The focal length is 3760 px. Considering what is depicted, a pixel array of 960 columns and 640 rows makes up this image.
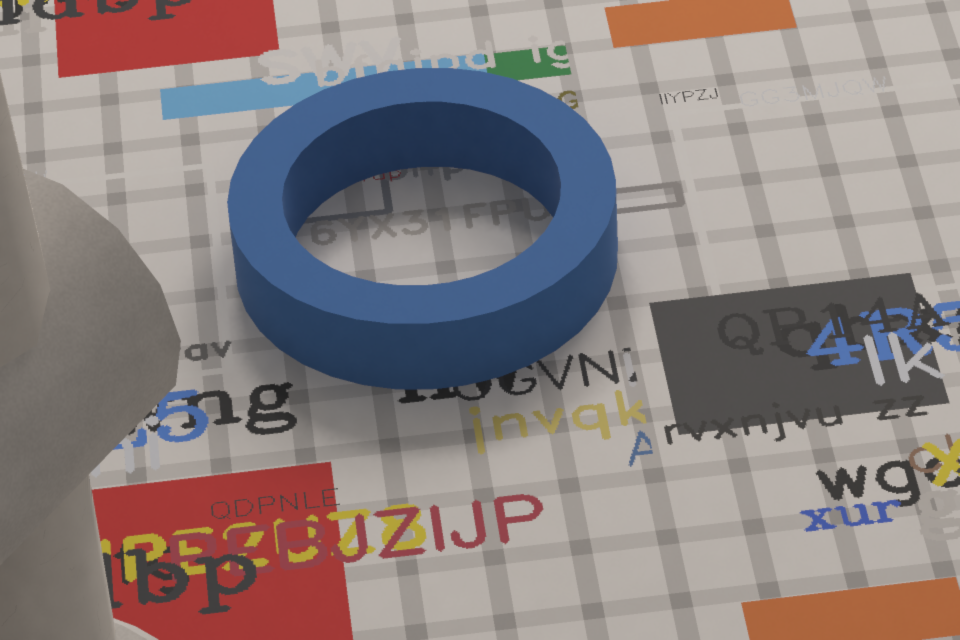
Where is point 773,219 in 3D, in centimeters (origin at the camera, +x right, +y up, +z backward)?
(8.1, 2.8, -104.3)

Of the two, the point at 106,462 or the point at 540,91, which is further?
the point at 540,91

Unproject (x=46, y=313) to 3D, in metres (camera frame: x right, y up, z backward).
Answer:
(-0.089, 0.001, -0.774)

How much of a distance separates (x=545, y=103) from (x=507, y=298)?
3.16 inches

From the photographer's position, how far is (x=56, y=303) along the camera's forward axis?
776 mm

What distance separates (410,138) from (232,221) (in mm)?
68

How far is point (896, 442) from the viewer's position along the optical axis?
0.977 m

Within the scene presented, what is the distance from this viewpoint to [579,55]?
1.100 metres

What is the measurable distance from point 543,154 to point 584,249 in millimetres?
46

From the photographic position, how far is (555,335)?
3.296ft

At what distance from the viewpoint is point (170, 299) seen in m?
1.031

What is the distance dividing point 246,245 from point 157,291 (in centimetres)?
21.7

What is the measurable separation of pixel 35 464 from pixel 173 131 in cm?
32.4

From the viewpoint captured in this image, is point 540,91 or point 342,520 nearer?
point 342,520

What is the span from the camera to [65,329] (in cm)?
77.6

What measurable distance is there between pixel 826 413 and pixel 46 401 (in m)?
0.281

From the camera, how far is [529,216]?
3.440ft

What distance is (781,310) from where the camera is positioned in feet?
3.332

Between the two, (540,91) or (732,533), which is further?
(540,91)

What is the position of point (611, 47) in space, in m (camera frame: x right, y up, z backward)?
(0.039, 0.080, -1.102)

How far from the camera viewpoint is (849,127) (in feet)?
3.511
